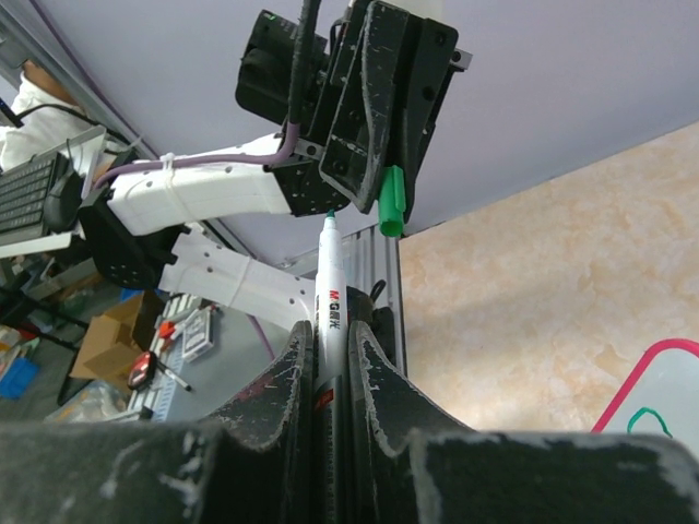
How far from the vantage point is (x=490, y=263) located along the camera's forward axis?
27.44 inches

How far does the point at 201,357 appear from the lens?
2.972 ft

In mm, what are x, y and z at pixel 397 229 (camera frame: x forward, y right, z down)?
(209, 21, -14)

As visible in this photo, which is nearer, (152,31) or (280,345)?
(152,31)

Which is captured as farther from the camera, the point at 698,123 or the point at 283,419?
the point at 698,123

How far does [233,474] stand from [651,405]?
0.333 m

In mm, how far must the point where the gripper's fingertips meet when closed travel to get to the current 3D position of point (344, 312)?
13

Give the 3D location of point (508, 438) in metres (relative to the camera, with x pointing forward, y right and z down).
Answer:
(0.033, 0.011, 0.012)

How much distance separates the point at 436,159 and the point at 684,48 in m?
0.371

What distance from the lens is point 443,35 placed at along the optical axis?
262 mm

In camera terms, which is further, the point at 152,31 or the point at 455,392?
the point at 152,31

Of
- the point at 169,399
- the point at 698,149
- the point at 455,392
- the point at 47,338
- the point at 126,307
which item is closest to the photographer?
the point at 455,392

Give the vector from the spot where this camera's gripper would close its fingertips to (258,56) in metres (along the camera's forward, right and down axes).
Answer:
(0.181, -0.060, -0.165)

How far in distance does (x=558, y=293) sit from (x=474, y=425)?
202mm

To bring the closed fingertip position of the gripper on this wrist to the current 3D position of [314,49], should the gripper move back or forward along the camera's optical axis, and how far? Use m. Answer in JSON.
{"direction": "forward", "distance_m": 0.179}

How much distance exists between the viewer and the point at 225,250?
0.548 m

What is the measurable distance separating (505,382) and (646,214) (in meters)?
0.291

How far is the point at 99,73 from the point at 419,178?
1.723 ft

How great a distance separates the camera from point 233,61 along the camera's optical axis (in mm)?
673

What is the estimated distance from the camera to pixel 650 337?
1.676 feet

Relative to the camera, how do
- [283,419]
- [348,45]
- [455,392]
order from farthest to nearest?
[455,392]
[348,45]
[283,419]

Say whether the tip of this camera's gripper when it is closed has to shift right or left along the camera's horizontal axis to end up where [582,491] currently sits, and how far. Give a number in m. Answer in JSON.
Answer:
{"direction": "right", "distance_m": 0.019}

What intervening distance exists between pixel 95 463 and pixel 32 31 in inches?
31.95

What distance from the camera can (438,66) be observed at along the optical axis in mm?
259

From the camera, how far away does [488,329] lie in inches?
24.63

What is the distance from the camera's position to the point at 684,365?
0.894 feet

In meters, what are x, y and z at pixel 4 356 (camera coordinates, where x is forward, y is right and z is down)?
(3.380, -2.498, 0.685)
